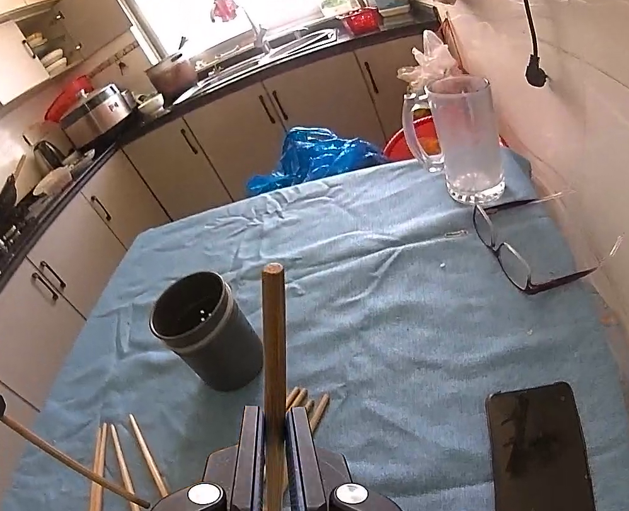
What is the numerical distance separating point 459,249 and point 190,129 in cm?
140.0

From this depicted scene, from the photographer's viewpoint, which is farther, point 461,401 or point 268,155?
point 268,155

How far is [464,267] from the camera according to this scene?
39.7 centimetres

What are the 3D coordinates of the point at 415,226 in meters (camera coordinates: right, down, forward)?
(0.124, -0.038, 0.466)

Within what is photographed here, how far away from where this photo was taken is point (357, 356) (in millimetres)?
356

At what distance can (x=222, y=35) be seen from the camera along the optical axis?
181.3 centimetres

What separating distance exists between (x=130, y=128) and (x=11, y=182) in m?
0.671

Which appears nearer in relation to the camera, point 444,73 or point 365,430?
point 365,430

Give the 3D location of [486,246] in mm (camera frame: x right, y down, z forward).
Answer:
(194, -15, 406)

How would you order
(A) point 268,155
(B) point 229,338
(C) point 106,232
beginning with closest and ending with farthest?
(B) point 229,338
(C) point 106,232
(A) point 268,155

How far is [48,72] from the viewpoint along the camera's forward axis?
1.515 metres

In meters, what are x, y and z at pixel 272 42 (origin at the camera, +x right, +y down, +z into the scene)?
(-0.170, -1.051, 1.684)

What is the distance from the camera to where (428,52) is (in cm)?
103.1

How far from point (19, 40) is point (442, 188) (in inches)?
78.10

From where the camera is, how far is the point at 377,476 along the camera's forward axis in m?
0.260

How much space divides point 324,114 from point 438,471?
139.9 cm

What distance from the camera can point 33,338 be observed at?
0.966 metres

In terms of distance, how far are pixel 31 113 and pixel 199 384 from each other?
209.3 cm

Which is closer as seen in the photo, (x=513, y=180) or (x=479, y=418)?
(x=479, y=418)

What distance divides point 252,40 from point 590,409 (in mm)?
2095

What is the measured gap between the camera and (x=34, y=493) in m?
0.323

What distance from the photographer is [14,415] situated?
815 millimetres

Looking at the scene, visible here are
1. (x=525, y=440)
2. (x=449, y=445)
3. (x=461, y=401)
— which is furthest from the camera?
(x=461, y=401)
